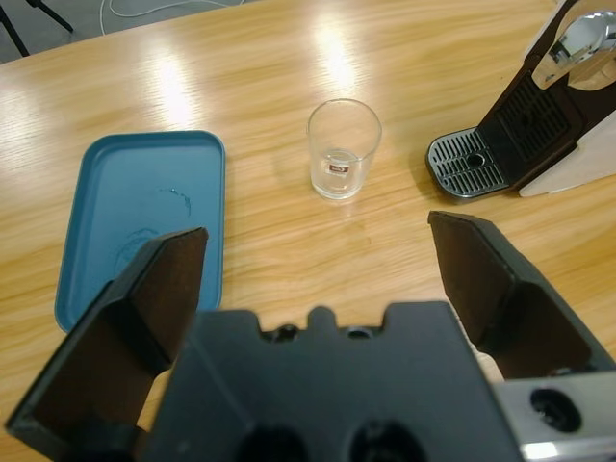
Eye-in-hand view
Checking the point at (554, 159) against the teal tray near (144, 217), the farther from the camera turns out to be the teal tray near (144, 217).
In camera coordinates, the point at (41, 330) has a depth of 29.2 centimetres.
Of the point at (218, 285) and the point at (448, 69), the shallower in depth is the point at (218, 285).
